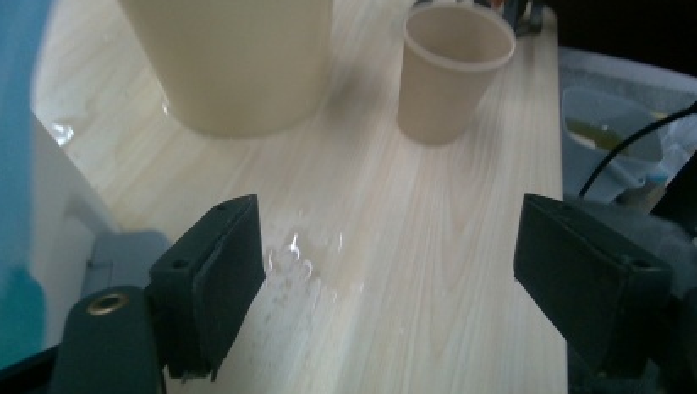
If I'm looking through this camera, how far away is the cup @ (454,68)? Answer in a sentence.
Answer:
From where the picture was taken, the cup @ (454,68) is about 21.9 centimetres away.
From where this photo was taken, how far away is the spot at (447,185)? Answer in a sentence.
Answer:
From the lens, the spot at (447,185) is about 26.7 centimetres away.
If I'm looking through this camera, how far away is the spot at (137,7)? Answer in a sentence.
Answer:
From where the picture was taken, the spot at (137,7) is about 19.8 centimetres away.
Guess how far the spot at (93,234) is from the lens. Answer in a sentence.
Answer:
As far as I can tell, the spot at (93,234) is 19.2 centimetres from the camera.
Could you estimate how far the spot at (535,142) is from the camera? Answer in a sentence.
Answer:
The spot at (535,142) sits 29.7 centimetres from the camera.
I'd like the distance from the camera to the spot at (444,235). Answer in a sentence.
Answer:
The spot at (444,235) sits 24.4 centimetres from the camera.
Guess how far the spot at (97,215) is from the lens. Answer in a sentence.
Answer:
The spot at (97,215) is at a depth of 19.8 centimetres.
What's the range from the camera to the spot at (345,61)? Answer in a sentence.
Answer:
Relative to the camera, the spot at (345,61) sits at a depth of 33.7 centimetres.
